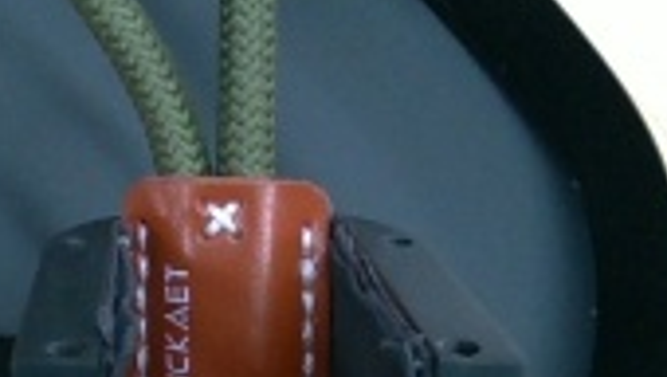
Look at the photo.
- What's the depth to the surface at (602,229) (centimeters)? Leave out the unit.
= 21.9
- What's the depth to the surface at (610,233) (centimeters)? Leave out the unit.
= 21.7
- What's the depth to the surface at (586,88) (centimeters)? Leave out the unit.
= 20.6
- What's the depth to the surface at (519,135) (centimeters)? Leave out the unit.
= 22.3
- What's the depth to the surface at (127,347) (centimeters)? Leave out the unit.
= 7.8
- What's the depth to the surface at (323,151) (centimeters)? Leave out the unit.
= 20.8
